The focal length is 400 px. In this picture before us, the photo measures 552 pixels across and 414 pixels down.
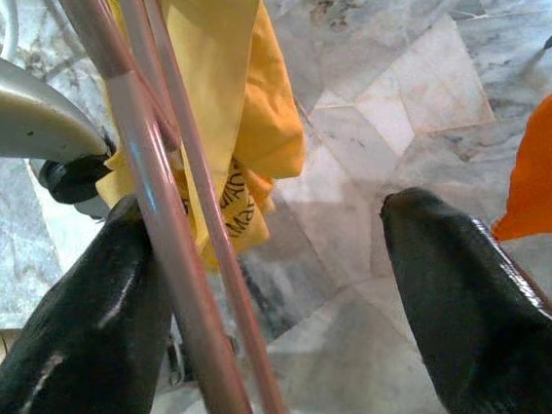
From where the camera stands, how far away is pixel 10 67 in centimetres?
33.1

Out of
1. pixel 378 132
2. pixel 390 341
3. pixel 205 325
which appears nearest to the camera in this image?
pixel 205 325

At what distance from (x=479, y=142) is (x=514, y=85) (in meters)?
0.19

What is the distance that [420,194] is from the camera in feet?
0.29

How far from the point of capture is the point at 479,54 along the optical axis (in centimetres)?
96.7

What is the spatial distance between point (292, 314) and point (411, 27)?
30.55 inches

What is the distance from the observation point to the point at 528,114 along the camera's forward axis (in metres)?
0.92

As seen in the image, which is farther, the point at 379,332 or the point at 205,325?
the point at 379,332

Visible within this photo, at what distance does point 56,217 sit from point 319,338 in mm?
612

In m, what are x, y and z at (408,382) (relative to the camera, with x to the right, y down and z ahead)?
(0.254, 0.337, 0.756)

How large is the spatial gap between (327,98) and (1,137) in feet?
2.37

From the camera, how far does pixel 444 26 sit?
0.99 metres

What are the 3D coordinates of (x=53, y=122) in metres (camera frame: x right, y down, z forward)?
(-0.219, -0.083, 0.383)

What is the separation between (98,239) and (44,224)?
90.9 cm

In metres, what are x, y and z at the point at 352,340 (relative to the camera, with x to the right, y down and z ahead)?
(0.152, 0.263, 0.778)

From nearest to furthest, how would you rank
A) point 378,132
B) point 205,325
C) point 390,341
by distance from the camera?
point 205,325 < point 390,341 < point 378,132

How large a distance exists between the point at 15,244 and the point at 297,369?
25.31 inches

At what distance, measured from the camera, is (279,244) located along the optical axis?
83.4cm

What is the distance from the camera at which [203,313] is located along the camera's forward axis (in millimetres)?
66

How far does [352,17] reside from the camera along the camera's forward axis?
1002 millimetres

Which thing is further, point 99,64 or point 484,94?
point 484,94

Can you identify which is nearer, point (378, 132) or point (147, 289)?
point (147, 289)

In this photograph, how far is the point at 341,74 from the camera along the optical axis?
3.122 feet
